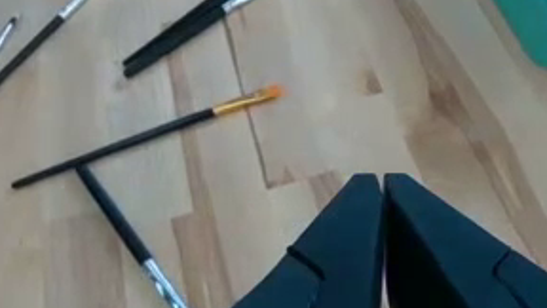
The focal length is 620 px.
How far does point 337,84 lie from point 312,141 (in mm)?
45

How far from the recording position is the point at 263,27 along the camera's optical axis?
1.407ft

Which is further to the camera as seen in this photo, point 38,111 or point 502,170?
point 38,111

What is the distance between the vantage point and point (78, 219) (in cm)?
37.1

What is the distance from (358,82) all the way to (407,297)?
0.314m

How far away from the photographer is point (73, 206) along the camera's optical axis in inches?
14.81

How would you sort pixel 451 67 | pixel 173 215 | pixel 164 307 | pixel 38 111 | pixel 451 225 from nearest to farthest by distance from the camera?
1. pixel 451 225
2. pixel 164 307
3. pixel 173 215
4. pixel 451 67
5. pixel 38 111

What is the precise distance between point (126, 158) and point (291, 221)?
113 millimetres

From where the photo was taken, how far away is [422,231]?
0.081m

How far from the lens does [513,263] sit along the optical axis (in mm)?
71

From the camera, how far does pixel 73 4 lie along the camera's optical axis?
0.462 m

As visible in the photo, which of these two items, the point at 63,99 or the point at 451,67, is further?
the point at 63,99

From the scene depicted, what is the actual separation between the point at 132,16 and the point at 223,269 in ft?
0.688

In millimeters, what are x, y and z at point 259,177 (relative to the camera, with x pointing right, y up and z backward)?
(-7, -13, -367)

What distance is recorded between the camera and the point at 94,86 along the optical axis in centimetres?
42.2

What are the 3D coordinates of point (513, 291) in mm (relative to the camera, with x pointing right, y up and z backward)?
(26, -15, -64)

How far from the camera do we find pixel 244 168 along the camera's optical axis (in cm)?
37.2

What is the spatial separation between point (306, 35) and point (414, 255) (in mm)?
350

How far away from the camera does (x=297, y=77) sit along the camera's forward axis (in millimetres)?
402

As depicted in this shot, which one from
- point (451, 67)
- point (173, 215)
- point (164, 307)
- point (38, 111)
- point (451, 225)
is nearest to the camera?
point (451, 225)

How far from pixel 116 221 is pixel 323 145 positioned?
0.126 metres

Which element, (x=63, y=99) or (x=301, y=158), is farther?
(x=63, y=99)

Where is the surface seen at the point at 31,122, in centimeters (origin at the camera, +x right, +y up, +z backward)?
(-15.5, 2.1, -41.3)
